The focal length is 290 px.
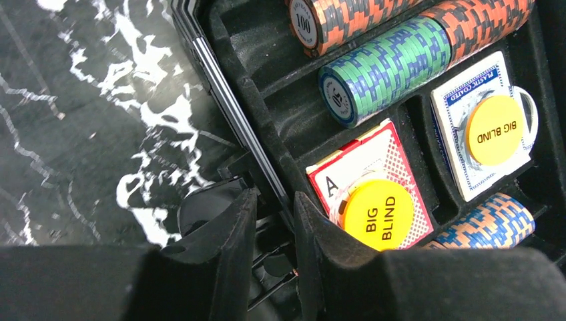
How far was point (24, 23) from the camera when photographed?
0.472ft

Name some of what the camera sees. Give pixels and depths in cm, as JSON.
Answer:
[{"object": "blue card deck", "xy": [454, 114], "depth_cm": 19.1}, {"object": "red card deck", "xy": [347, 167], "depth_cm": 17.5}]

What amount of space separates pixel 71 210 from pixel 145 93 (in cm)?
8.0

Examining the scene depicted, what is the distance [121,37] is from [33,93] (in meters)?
0.05

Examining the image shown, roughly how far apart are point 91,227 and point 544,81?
1.027 ft

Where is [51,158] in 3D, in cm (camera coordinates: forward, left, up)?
(15.8, 12.6, 0.3)

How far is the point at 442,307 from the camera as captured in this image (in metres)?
0.03

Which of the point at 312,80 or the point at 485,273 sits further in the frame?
the point at 312,80

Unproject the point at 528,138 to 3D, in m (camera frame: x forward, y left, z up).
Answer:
(0.213, -0.188, 0.018)

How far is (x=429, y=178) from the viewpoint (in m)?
0.21

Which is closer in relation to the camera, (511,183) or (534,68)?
(534,68)

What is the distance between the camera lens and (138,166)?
17.1 cm

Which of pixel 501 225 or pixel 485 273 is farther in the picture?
pixel 501 225

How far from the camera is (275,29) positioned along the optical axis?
158 mm

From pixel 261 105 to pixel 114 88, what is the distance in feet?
0.28

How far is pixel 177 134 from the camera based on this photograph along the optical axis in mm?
174

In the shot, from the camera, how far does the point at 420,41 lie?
159mm

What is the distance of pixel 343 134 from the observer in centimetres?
17.4
